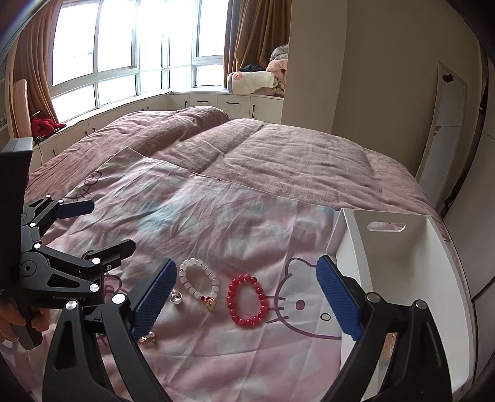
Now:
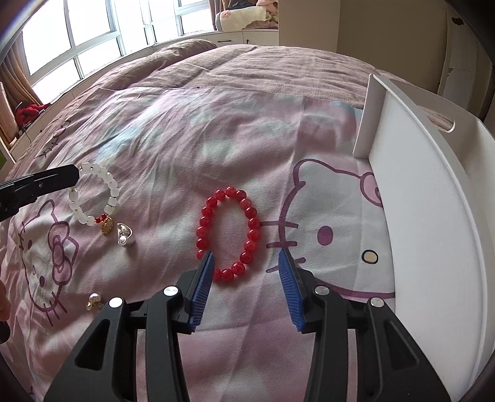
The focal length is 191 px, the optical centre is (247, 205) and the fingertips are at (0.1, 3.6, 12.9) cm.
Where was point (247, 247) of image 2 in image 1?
[256, 309]
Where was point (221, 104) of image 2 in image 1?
[238, 204]
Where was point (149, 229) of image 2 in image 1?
[192, 294]
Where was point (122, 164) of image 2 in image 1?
[166, 242]
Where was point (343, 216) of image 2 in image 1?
[312, 294]
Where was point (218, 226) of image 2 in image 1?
[239, 296]
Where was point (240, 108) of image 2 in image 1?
[252, 210]
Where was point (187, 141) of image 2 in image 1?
[217, 236]
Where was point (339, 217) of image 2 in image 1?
[309, 295]
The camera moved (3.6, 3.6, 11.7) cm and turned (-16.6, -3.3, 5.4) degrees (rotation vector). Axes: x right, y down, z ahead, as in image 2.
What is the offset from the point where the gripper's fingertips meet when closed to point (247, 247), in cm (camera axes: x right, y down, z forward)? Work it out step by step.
Match in image 1: (256, 309)
Lens distortion: too large to triangulate
Depth ≈ 14.1 cm
Right of the camera = (x − centre x) × depth ÷ focal length = (247 − 247) × 14.1 ÷ 191 = 0.0 cm
Down from the camera = (y − centre y) × depth ÷ focal length = (247 − 205) × 14.1 ÷ 191 = 3.1 cm
From the fingertips = (right, down, depth) − fingertips = (0.0, 3.1, 14.1) − (0.1, 3.6, 12.9) = (-0.1, -0.5, 1.2) cm
Between the fingers? maybe
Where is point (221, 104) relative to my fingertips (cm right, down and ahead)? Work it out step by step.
Match in image 1: (238, 204)
Lens distortion: too large to triangulate
Depth ≈ 24.3 cm
Right of the camera ≈ -3.7 cm
Down from the camera ≈ -14.5 cm
From the fingertips = (right, down, depth) − fingertips = (-3.7, -14.5, 24.3) − (0.1, 3.6, 12.9) = (-3.8, -18.1, 11.4) cm
Between the fingers? no
